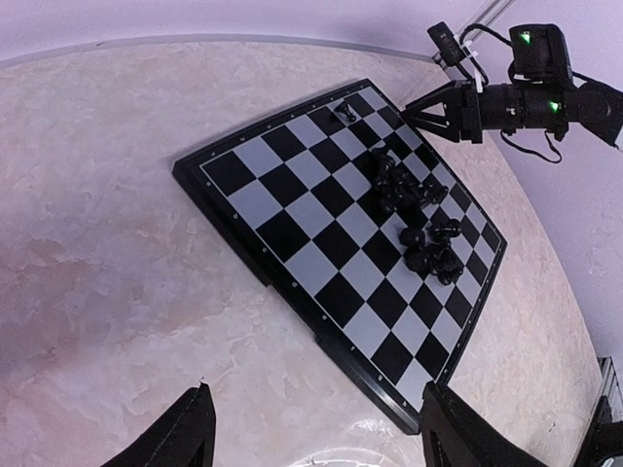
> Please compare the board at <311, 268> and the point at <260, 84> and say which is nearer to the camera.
The board at <311, 268>
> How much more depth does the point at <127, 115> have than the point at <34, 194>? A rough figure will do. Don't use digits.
Six centimetres
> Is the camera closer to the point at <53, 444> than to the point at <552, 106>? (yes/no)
Yes
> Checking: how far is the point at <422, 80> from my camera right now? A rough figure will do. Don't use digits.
Fifty-two centimetres
